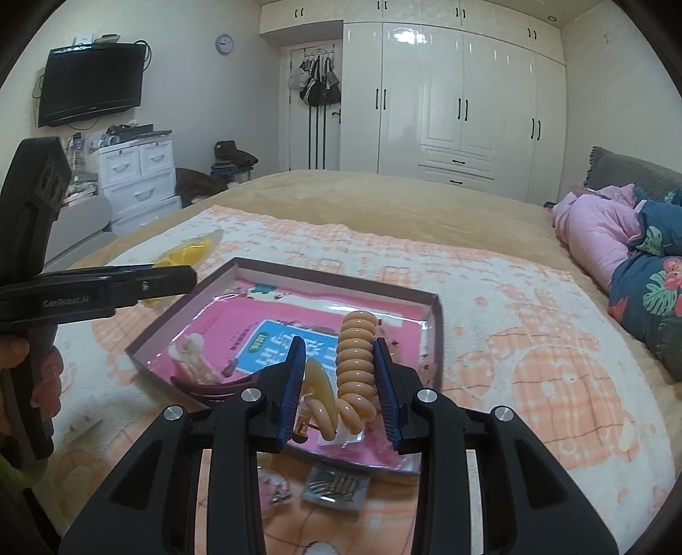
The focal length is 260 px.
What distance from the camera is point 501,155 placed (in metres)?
1.957

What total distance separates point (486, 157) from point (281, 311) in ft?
8.443

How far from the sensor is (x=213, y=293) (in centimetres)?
34.4

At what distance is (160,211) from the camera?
4.233 feet

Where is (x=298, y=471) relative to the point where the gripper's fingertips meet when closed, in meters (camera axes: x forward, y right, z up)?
(0.034, -0.032, -0.111)

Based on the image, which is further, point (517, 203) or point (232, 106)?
point (232, 106)

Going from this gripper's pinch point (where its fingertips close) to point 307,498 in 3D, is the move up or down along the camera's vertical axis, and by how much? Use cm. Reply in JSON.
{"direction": "down", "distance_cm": 11.4}

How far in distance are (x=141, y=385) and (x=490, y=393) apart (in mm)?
368

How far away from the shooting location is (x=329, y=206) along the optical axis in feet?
2.584

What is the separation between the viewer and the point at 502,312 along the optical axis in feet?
1.083

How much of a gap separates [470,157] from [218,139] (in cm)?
241.6

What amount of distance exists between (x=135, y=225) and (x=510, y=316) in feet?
5.462

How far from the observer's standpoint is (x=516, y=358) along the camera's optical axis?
255 millimetres

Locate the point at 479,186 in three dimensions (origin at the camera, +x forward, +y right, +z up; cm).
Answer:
(218.7, 138.2, 92.4)

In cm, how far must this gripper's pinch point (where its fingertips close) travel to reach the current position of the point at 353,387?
2.4

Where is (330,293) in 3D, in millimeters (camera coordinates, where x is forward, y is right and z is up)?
(357, -11, -17)

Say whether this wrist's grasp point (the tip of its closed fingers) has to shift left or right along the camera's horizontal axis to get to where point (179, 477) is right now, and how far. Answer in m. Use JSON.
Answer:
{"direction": "left", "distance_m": 0.041}

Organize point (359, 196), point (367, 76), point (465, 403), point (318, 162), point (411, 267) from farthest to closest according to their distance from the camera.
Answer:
point (318, 162) → point (367, 76) → point (359, 196) → point (411, 267) → point (465, 403)

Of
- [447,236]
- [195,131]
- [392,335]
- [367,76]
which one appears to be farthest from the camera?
[367,76]

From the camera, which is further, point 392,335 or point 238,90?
point 238,90

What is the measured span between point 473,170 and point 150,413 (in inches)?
107.62

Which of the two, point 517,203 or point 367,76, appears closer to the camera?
point 517,203

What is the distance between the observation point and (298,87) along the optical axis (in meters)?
2.563

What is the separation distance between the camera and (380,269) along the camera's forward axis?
427mm

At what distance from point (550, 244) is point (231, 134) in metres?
2.712

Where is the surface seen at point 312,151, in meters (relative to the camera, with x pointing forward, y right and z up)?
(3.009, -0.324, 1.630)

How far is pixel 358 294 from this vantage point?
34.5cm
